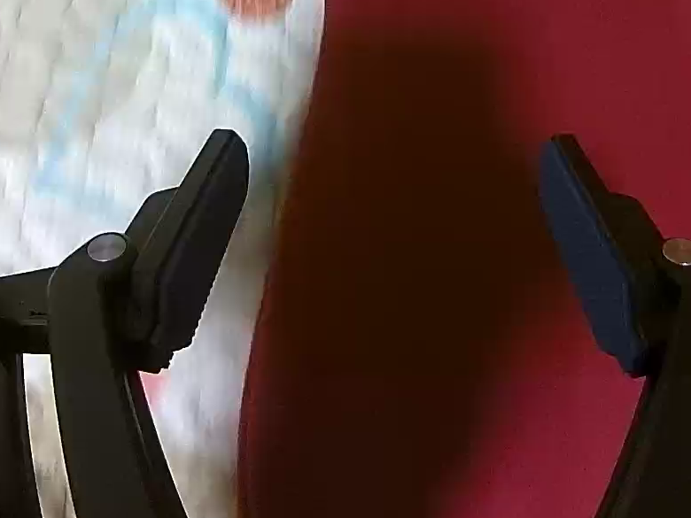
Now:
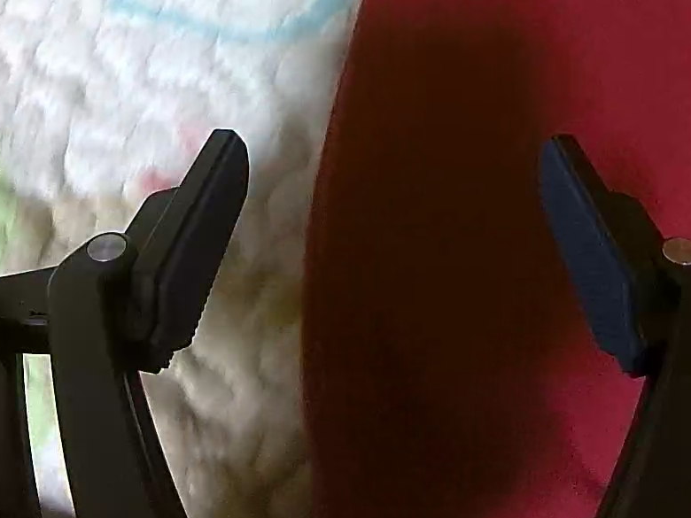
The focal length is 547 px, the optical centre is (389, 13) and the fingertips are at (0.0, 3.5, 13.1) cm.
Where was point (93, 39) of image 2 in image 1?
[20, 222]
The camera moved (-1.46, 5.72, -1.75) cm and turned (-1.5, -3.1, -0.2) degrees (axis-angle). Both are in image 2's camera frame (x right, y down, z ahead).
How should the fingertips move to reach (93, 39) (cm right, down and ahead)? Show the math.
Same point in image 1: (20, 222)
Lens distortion: too large to triangulate
Depth by eye ~ 16.9 cm
Right of the camera ~ -10.2 cm
Down from the camera ~ 0.9 cm
Offset = (right, down, depth) - fingertips = (-10.2, 0.9, 16.9) - (0.0, 3.5, 13.1) = (-10.2, -2.6, 3.8) cm
Would the fingertips close on that exact spot? no
